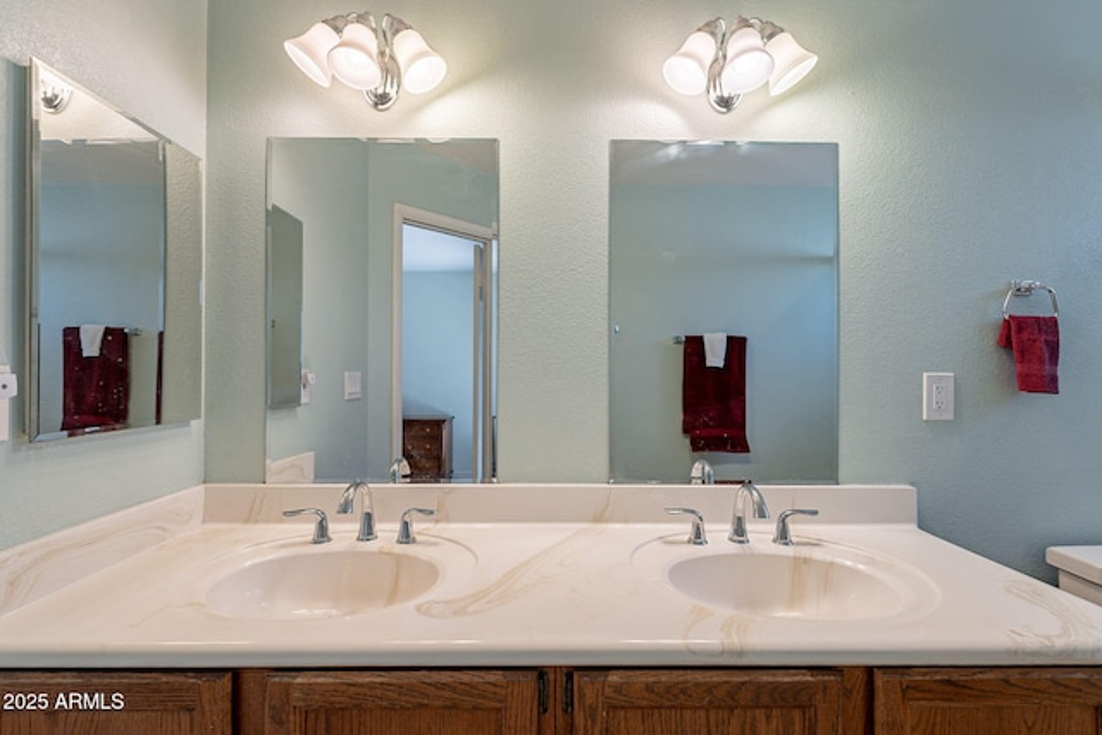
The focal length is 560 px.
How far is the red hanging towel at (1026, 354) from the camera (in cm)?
137.1
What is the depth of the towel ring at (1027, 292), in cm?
142.3
